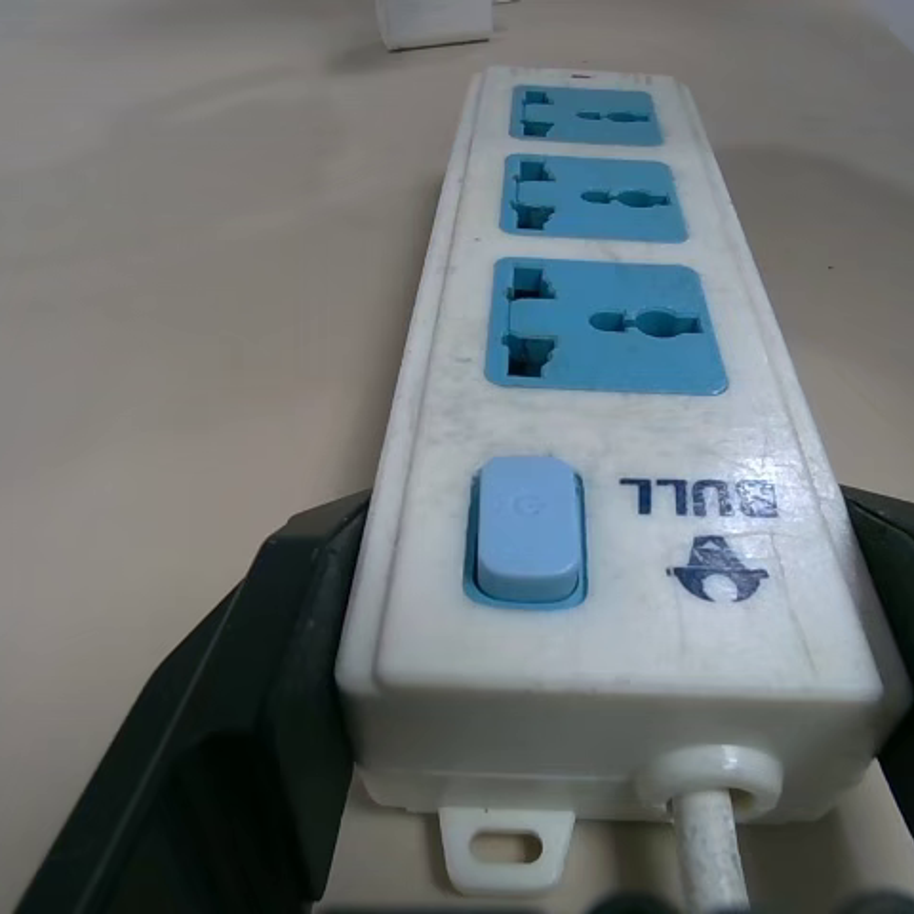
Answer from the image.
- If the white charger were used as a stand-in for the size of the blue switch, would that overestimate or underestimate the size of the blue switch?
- Overestimate
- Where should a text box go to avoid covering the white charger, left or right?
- Left
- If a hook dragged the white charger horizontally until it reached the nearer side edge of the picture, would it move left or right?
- Right
